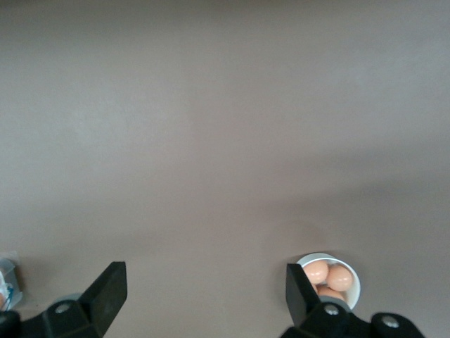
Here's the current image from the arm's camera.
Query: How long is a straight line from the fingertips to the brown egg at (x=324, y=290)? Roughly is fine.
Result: About 0.38 metres
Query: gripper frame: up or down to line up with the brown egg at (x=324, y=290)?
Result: Down
